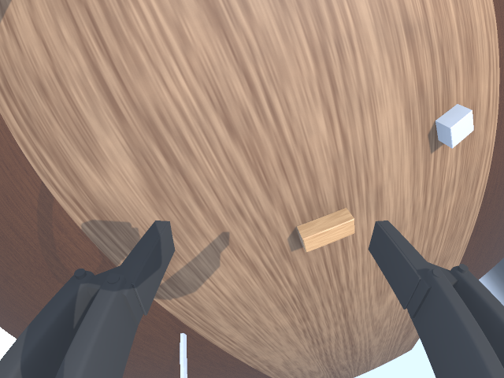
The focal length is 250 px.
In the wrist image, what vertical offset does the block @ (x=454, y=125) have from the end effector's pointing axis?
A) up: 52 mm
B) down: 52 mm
A) up: 52 mm

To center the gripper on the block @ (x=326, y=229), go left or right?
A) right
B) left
A) right

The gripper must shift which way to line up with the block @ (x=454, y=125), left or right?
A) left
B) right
B) right

